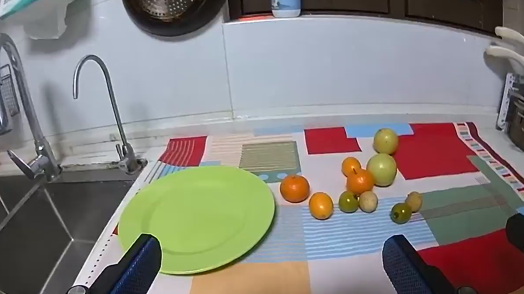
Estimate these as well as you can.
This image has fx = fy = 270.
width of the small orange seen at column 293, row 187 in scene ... 0.042 m
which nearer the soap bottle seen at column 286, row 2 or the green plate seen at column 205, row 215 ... The green plate
